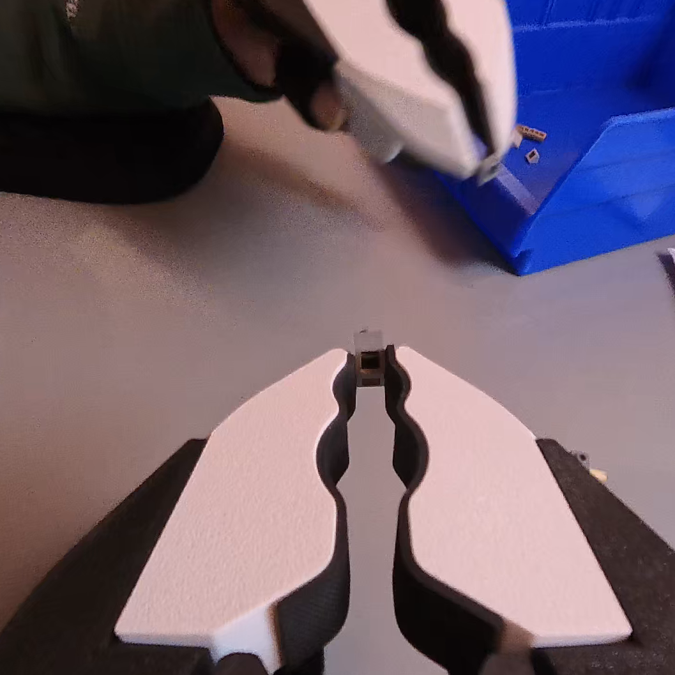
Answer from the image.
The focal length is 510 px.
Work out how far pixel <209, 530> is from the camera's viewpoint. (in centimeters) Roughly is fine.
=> Approximately 8 centimetres.
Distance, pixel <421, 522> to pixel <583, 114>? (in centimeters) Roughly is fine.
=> Approximately 46 centimetres.
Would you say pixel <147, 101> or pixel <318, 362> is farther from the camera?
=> Pixel <147, 101>.
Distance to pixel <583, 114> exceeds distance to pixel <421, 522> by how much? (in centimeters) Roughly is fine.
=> Approximately 36 centimetres.
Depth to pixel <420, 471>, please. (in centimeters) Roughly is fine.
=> Approximately 9 centimetres.
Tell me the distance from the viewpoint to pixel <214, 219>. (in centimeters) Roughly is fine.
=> Approximately 32 centimetres.
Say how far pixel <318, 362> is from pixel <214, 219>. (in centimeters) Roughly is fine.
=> Approximately 23 centimetres.
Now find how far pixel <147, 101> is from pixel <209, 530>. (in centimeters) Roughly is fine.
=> Approximately 34 centimetres.
